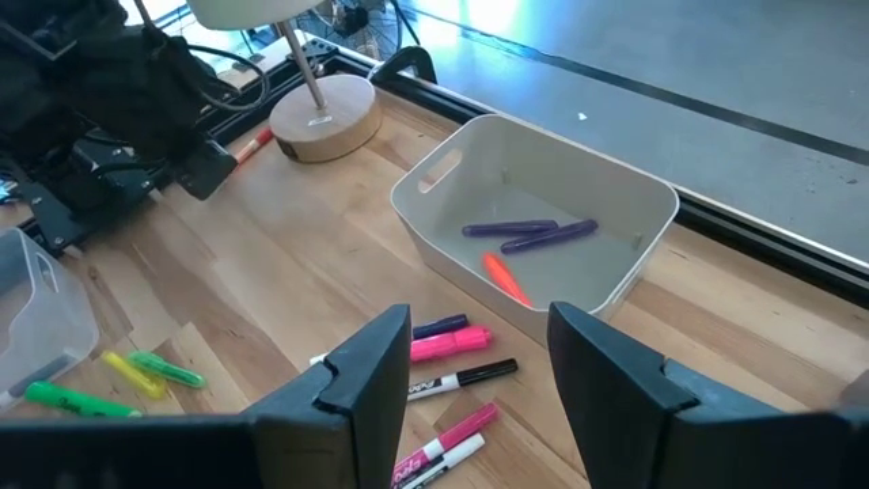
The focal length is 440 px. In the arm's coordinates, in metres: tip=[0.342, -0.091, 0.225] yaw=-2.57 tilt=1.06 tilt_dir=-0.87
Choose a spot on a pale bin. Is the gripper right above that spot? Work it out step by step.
Pale bin: pixel (638, 177)
Spot straight below the gripper: below the picture
Offset right in the picture ≈ 0.104 m
Offset up in the picture ≈ 0.196 m
Picture right, in the arm's axes = (cos(yaw), sin(yaw)) = (cos(-2.57), sin(-2.57)) = (-0.841, -0.541)
Picture up, in the arm's axes = (-sin(yaw), cos(yaw)) = (0.541, -0.841)
Move = offset right × picture right + offset up × picture up = 0.104 × (-0.841, -0.541) + 0.196 × (0.541, -0.841) = (0.019, -0.221) m
Goal = tip + move = (0.342, -0.091) + (0.019, -0.221) = (0.361, -0.312) m
Length of the move = √(0.019² + (-0.221)²) = 0.222 m
Lined up (within 0.02 m)? 0.222 ≥ 0.02, so no
